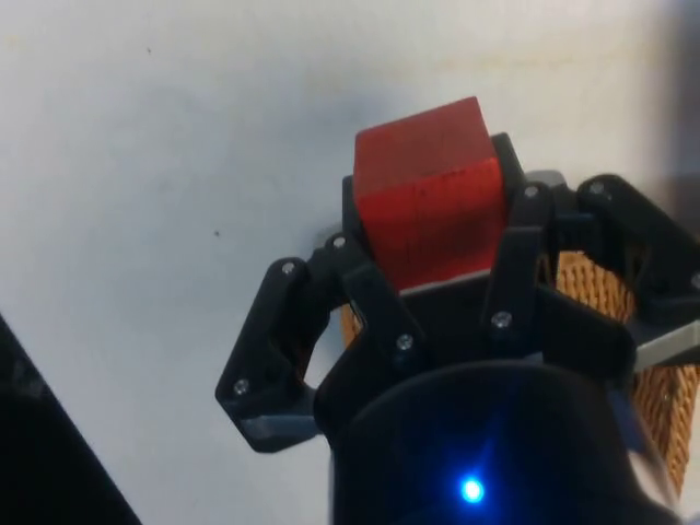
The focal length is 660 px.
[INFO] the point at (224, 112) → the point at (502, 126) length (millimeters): 149
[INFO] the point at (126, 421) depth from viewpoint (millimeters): 529
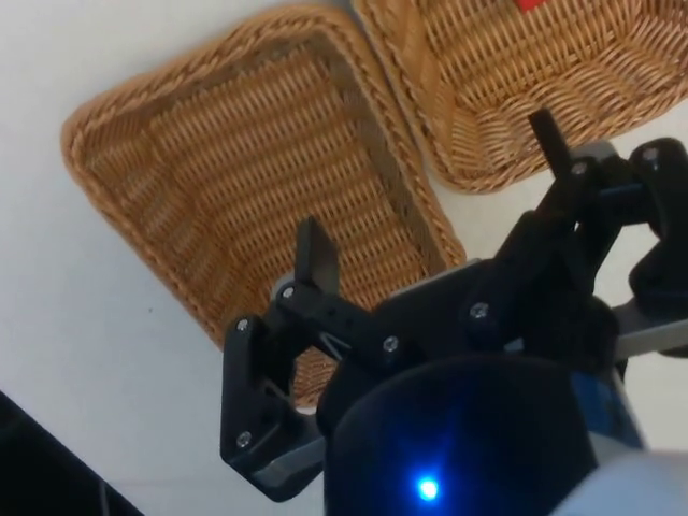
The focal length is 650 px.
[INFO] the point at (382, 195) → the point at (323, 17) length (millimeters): 158
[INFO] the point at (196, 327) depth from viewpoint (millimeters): 576
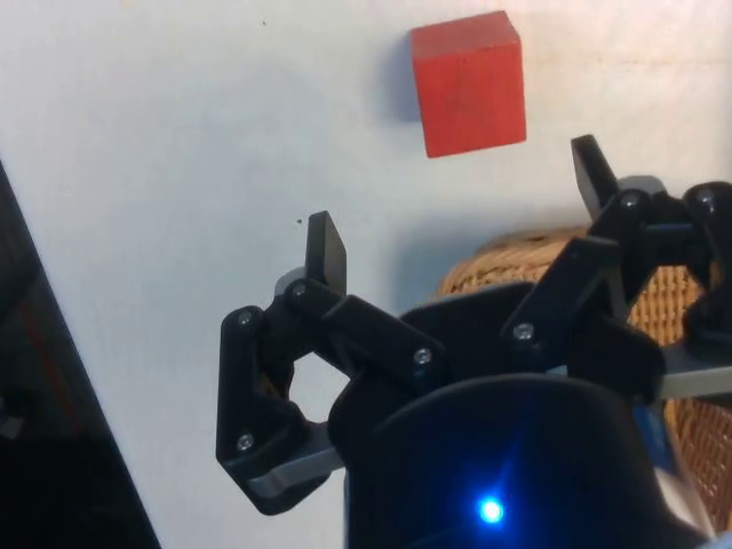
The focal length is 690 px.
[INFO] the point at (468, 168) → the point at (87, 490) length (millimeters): 1527
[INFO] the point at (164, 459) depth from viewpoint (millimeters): 543
